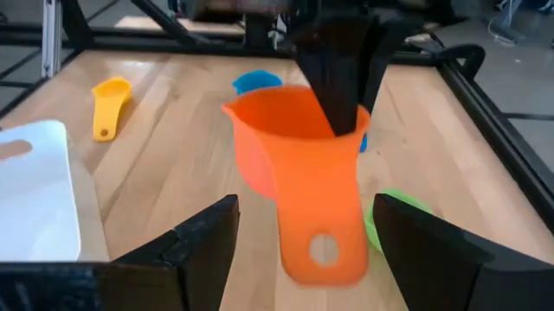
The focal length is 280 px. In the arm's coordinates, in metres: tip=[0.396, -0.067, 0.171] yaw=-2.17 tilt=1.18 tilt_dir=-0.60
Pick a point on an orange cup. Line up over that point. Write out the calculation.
Orange cup: at (295, 160)
Spot straight below the gripper: below the image
Offset right in the image ≈ -0.002 m
Offset up in the image ≈ 0.031 m
Image right, in the arm's axes = (cos(yaw), sin(yaw)) = (cos(-2.17), sin(-2.17)) = (-0.564, -0.826)
Image up, in the arm's axes = (-sin(yaw), cos(yaw)) = (0.826, -0.564)
Move = offset right · image right + offset up · image up = -0.002 · (-0.564, -0.826) + 0.031 · (0.826, -0.564) = (0.027, -0.016) m
Goal = tip + move = (0.396, -0.067) + (0.027, -0.016) = (0.423, -0.083) m
Length of the move = √(0.027² + (-0.016)²) = 0.031 m
Lined up to begin with (within 0.02 m)? 0.031 ≥ 0.02, so no
